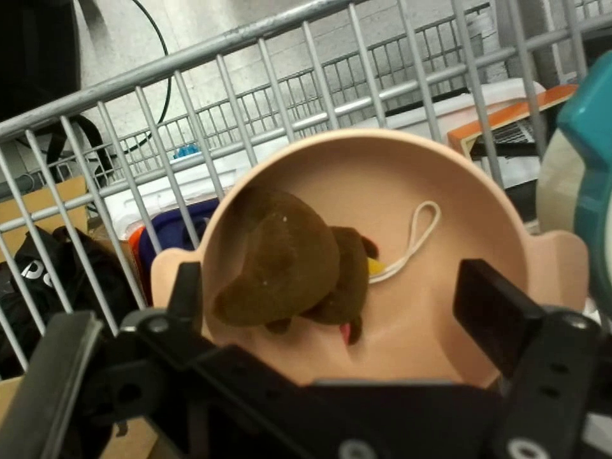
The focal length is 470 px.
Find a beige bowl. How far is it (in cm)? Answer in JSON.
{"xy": [363, 173], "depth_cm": 18.1}
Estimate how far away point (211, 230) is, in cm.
17.4
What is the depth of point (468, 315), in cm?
15.3
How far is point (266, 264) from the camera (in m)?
0.175
